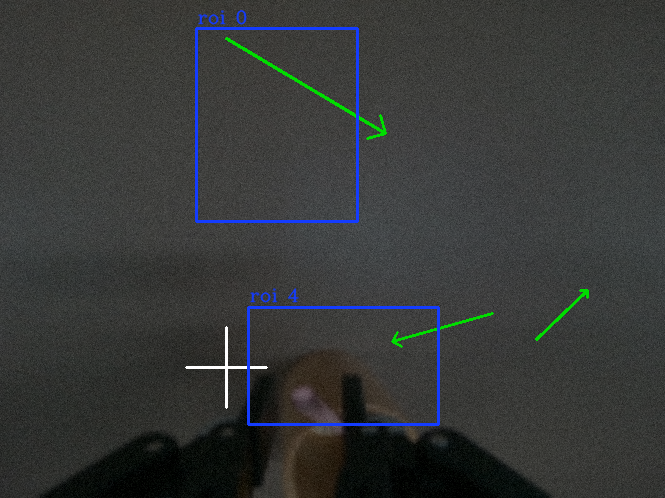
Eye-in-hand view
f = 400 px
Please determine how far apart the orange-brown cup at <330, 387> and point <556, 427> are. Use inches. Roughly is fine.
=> I get 10 inches.
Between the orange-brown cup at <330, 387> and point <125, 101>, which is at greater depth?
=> The more distant is point <125, 101>.
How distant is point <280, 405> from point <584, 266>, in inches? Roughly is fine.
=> Roughly 12 inches in a straight line.
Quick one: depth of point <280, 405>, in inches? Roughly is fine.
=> Approximately 13 inches.
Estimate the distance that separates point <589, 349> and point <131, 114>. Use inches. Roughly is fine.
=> Roughly 18 inches in a straight line.
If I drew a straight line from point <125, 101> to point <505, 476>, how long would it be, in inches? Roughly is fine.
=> Straight line: 14 inches.
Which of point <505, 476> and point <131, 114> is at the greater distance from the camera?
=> It would be point <131, 114>.
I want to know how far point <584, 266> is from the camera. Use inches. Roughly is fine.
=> Roughly 14 inches from the viewpoint.
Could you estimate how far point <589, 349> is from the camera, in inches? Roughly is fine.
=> 14 inches from the camera.
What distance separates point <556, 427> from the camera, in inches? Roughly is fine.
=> It's roughly 14 inches from the lens.
